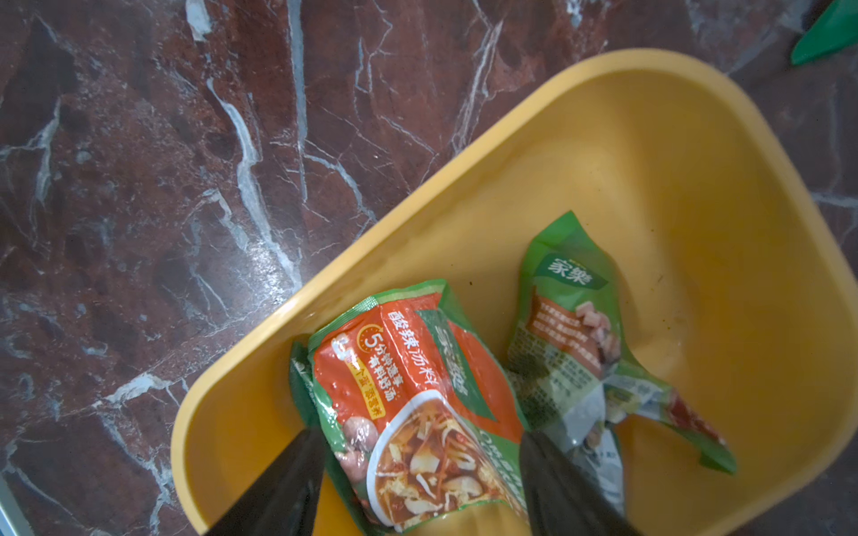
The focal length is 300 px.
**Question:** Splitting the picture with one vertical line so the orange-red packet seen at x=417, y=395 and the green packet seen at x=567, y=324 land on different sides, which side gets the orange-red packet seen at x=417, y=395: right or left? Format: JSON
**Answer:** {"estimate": "left"}

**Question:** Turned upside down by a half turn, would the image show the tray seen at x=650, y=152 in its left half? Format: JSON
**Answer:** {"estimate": "yes"}

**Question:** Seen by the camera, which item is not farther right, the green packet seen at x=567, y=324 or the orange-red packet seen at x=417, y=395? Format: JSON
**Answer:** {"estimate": "the orange-red packet"}

